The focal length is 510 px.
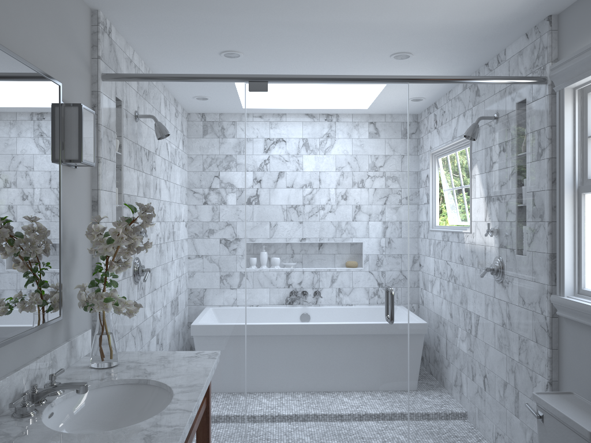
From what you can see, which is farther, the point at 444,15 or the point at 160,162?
the point at 160,162

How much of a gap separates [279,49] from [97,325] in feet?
6.26

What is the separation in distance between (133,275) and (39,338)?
11.4 feet

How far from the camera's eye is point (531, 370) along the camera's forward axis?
15.9 ft

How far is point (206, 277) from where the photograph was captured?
22.0 feet

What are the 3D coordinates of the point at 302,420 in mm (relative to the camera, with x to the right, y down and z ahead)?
(64, 1923, 4951)

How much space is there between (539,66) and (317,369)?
12.5 feet

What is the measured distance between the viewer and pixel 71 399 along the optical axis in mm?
1891

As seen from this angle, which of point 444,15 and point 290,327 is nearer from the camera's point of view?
point 444,15

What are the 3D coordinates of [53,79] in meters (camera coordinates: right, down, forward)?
(-0.96, -0.56, 2.03)

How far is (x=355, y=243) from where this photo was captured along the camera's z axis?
22.6 feet

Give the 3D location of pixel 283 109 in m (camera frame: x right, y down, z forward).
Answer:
(-0.18, -1.67, 7.59)

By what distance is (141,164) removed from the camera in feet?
20.3

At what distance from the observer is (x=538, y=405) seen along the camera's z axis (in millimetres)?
2270

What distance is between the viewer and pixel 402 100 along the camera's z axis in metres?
7.39

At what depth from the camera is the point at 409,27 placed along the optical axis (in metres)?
2.77

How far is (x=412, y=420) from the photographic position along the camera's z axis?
5110 mm

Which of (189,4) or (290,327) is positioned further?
(290,327)

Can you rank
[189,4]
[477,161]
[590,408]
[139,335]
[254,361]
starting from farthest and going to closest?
1. [477,161]
2. [254,361]
3. [139,335]
4. [189,4]
5. [590,408]

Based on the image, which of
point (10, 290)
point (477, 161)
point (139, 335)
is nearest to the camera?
point (10, 290)

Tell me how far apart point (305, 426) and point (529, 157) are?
3866 mm

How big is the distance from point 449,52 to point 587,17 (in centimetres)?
93

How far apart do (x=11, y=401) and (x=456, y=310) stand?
4912mm
